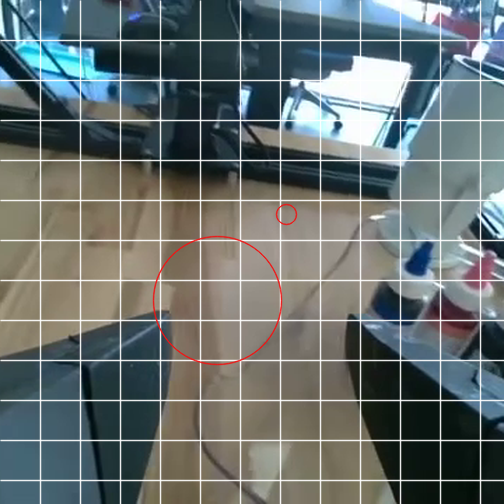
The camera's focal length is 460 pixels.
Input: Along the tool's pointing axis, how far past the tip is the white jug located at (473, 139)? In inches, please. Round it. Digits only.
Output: 13
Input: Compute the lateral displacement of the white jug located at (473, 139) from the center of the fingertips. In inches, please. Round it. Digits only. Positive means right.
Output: 8
